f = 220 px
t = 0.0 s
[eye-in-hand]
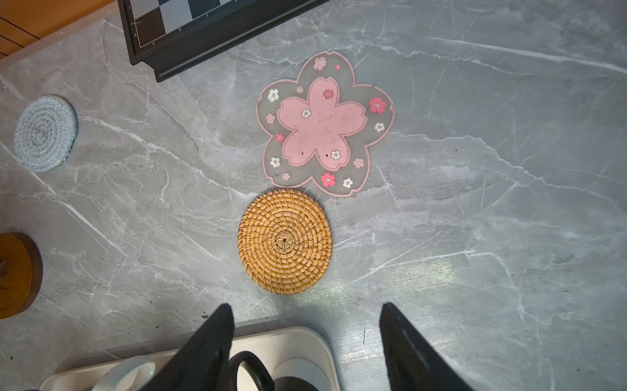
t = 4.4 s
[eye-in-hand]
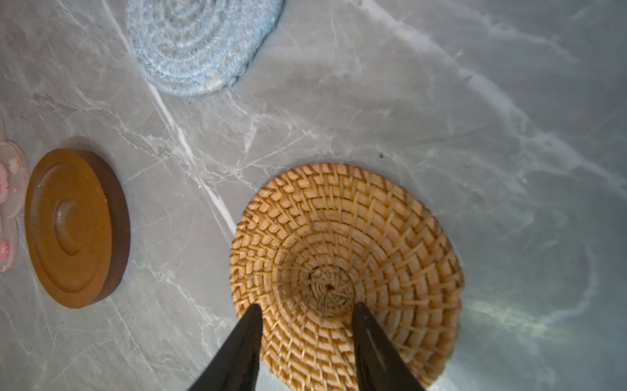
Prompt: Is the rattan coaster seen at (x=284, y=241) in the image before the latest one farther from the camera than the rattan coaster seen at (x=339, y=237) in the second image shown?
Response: Yes.

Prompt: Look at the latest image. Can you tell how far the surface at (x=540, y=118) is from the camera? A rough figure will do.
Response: 8 centimeters.

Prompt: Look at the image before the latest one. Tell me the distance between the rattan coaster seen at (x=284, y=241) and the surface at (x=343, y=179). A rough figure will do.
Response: 9 centimeters.

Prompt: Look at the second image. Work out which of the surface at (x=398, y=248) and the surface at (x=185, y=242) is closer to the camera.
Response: The surface at (x=398, y=248).

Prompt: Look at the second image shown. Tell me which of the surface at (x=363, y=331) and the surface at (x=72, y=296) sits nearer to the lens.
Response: The surface at (x=363, y=331).

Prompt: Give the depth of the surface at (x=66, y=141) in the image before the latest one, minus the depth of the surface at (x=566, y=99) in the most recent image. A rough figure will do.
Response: 23 centimeters.

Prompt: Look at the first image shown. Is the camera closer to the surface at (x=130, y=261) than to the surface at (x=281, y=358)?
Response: No.

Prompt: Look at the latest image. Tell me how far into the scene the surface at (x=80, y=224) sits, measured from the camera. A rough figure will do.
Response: 16 centimeters.

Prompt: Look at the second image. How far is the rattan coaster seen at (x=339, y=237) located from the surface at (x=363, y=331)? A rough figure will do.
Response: 3 centimeters.

